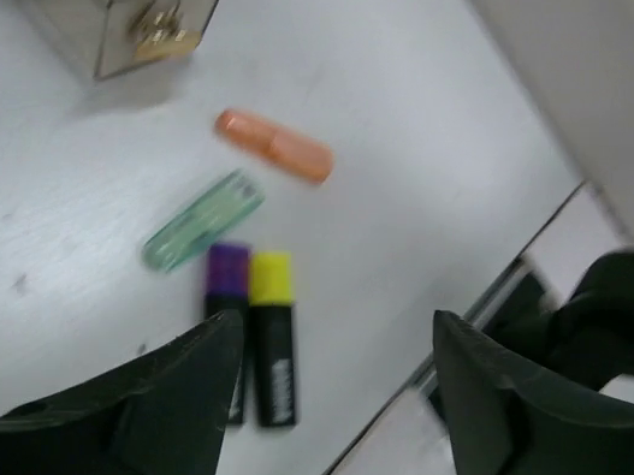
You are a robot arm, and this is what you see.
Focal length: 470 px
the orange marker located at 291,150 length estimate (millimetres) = 85
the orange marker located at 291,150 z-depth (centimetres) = 33
